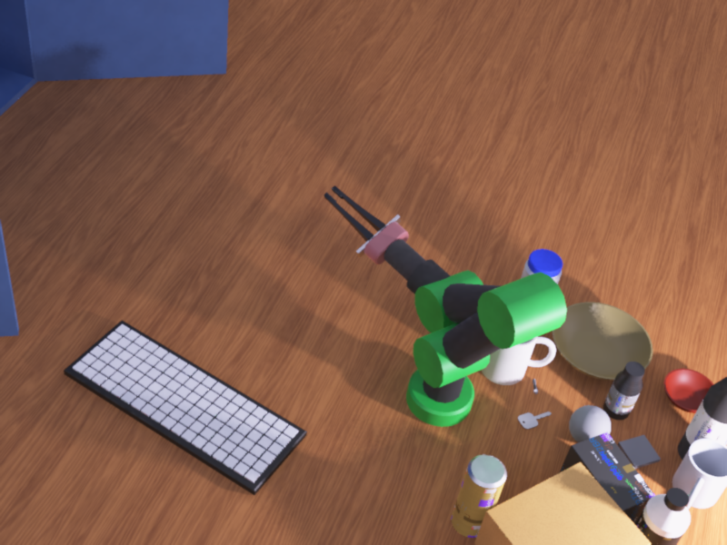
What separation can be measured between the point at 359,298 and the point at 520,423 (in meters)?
0.349

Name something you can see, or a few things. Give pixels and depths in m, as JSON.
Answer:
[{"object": "tile", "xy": [639, 451], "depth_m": 1.633}, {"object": "ball", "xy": [589, 422], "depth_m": 1.597}]

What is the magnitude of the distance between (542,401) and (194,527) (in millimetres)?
584

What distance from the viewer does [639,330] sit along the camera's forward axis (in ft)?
5.837

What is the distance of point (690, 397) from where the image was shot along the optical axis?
1.726 m

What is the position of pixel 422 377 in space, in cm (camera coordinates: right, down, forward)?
(9.1, 16.3, 165.0)

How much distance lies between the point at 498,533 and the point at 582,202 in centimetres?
82.7

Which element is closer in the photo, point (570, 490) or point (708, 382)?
point (570, 490)

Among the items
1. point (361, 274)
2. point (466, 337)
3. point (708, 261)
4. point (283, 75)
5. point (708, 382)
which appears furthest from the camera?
point (283, 75)

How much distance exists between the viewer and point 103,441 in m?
1.540

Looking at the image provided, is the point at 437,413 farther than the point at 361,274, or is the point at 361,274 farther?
the point at 361,274

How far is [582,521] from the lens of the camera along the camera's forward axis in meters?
1.440

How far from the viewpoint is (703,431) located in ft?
5.180

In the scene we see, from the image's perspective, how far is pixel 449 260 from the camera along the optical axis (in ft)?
6.207

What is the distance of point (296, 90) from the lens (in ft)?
7.200

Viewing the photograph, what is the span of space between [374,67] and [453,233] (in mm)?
523

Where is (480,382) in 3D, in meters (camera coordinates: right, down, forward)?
(0.187, 0.177, 1.701)

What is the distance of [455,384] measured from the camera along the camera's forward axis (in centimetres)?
159.2
